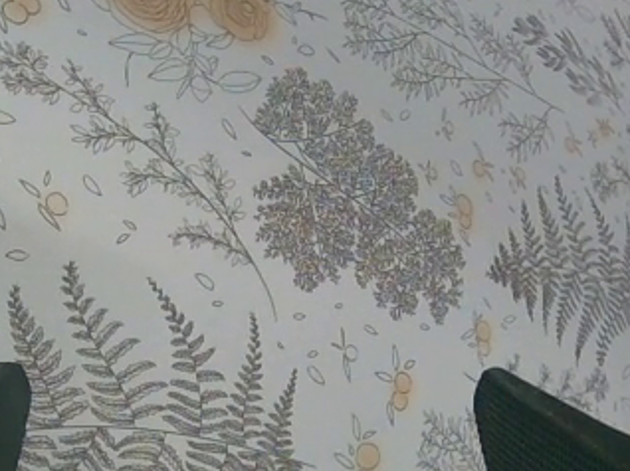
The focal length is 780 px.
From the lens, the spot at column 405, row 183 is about 13.8 in away.
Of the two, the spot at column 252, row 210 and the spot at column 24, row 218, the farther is the spot at column 252, row 210.
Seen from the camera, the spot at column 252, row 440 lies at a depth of 10.7 in.
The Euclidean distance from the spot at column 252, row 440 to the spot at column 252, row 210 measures 3.3 in.
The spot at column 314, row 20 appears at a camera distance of 13.0 in.
